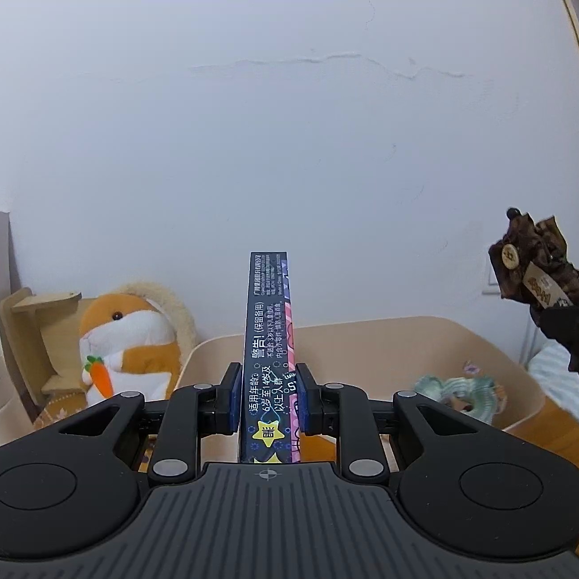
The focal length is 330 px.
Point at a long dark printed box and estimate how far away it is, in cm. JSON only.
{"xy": [267, 321], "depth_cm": 15.7}
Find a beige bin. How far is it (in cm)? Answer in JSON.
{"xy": [381, 339], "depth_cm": 36.3}
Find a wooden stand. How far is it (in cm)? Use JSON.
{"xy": [34, 330], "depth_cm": 42.6}
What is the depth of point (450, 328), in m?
0.34
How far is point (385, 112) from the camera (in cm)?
40.5
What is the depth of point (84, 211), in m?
0.42
